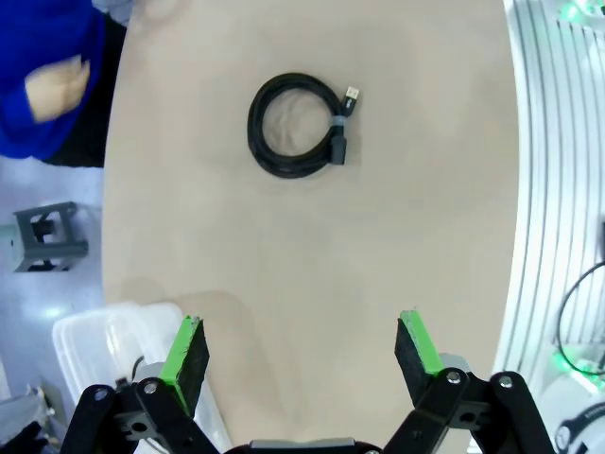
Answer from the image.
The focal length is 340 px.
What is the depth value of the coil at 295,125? ~16.1 inches
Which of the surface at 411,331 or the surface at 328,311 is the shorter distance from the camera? the surface at 411,331
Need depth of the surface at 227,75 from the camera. ~16.9 inches
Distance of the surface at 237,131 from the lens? ~16.9 inches
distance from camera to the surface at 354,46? ~15.1 inches
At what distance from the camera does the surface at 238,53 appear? ~16.7 inches
